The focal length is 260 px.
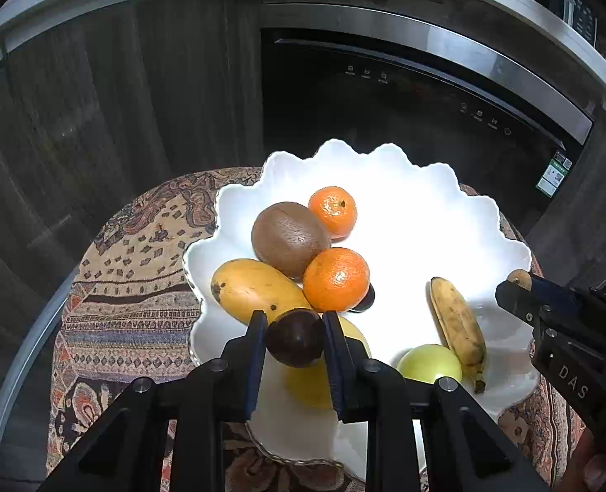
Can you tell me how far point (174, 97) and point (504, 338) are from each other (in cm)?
50.6

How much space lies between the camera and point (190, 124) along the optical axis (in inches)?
14.63

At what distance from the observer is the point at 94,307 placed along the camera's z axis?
0.182 meters

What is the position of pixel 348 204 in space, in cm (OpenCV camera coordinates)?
(4.0, -3.6, 21.8)

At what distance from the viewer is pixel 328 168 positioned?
0.788ft

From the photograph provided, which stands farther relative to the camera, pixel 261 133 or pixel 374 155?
pixel 261 133

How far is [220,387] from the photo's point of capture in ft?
0.223

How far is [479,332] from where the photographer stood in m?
0.159

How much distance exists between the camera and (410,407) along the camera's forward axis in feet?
0.183

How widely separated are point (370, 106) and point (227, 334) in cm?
40.3

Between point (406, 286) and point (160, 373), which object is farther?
point (406, 286)

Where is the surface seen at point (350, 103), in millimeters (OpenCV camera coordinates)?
(84, -245, 386)

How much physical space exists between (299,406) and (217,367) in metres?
0.087

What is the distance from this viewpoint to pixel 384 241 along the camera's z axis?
241mm

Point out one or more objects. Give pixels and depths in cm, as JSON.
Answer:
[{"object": "scalloped white plate", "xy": [401, 220], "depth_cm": 24.6}, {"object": "dark plum", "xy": [294, 336], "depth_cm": 10.2}]

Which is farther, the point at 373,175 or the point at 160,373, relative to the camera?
the point at 373,175

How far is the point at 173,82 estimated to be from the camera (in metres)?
0.293

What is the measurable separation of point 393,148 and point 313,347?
0.726ft
